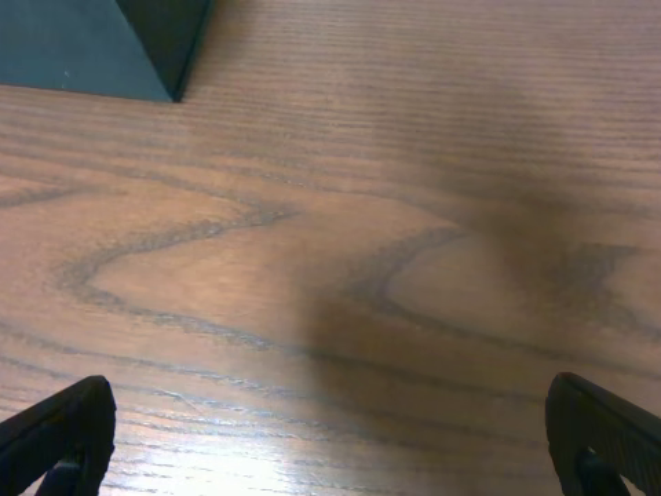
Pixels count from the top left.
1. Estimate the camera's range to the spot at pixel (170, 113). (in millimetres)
Depth: 238 millimetres.
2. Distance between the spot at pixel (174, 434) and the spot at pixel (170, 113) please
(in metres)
That's roughly 0.161 metres.
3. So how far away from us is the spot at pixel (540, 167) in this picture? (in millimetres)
Maybe 218 millimetres.
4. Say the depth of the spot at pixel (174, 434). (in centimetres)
18.6 centimetres from the camera.
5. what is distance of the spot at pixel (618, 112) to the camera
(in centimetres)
22.6 centimetres or so.
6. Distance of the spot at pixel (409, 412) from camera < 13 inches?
Yes
